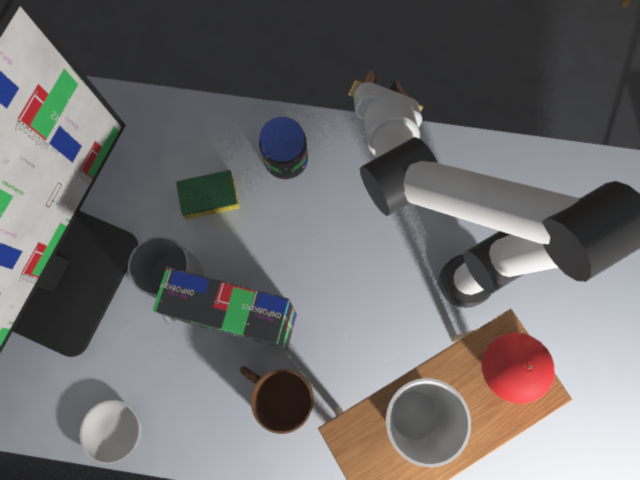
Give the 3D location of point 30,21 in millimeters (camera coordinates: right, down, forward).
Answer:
(-318, -240, 610)

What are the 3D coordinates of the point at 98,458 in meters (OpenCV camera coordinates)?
(-0.332, 0.328, 0.834)

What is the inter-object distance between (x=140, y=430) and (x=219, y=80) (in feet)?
4.500

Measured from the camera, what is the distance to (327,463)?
0.848 meters

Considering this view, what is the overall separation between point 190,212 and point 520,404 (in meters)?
0.568

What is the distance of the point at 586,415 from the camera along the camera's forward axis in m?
0.860

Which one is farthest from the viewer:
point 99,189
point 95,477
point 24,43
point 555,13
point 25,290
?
point 555,13

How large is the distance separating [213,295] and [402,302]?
0.336 m

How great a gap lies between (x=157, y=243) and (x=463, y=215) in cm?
49.0

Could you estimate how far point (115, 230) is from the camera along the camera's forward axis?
3.035ft

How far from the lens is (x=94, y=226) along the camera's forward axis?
927 mm

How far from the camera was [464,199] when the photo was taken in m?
0.546

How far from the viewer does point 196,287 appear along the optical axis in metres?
0.707

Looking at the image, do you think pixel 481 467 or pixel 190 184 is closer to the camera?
pixel 481 467

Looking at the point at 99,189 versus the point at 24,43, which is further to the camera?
the point at 99,189

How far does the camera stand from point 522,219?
1.670 feet

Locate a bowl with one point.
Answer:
(110, 432)

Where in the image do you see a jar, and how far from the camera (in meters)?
(283, 148), 0.864 meters

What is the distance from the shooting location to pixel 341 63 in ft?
6.334
